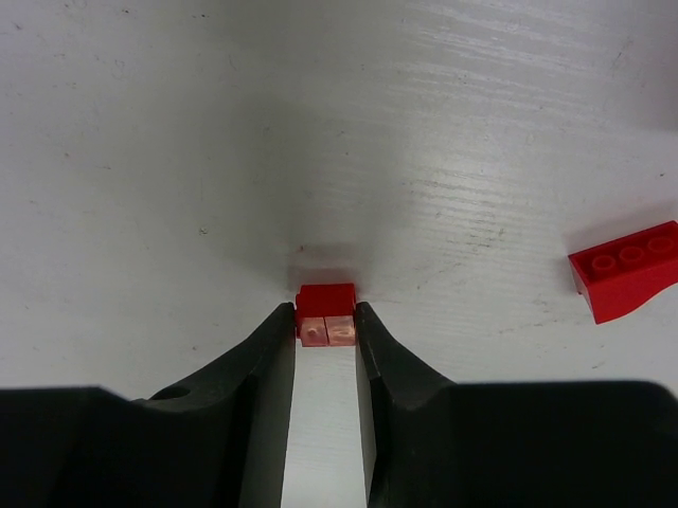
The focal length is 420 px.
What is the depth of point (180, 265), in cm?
14.8
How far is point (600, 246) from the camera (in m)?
0.135
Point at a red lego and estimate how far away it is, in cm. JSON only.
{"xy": [622, 272], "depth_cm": 12.6}
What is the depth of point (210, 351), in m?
0.180
